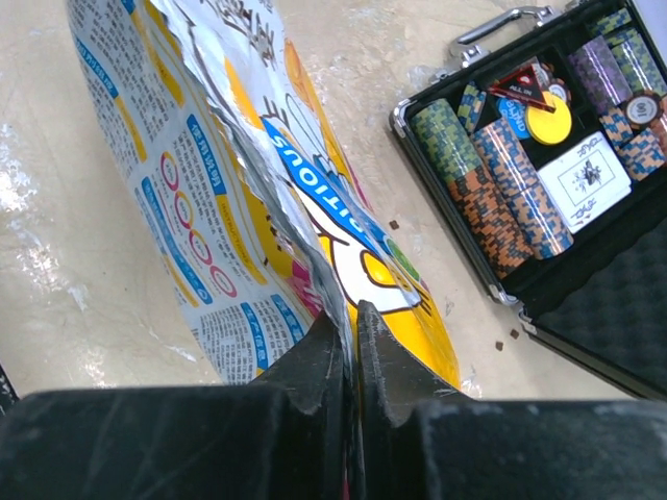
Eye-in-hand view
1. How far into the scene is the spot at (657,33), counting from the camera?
Its depth is about 50.1cm.
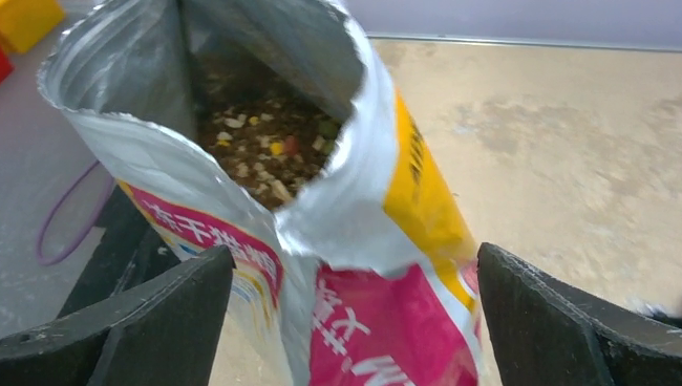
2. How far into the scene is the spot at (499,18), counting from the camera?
Its depth is about 62.9cm.
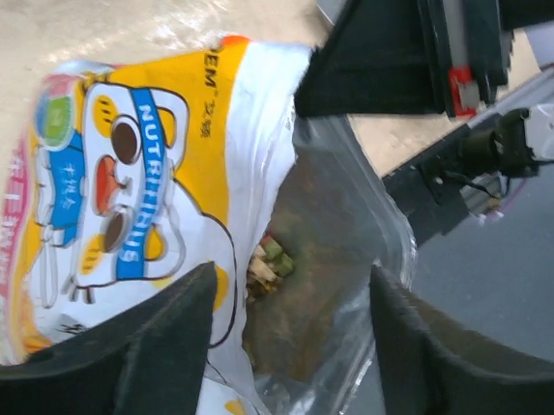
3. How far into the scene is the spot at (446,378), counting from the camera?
Its depth is about 6.3cm.
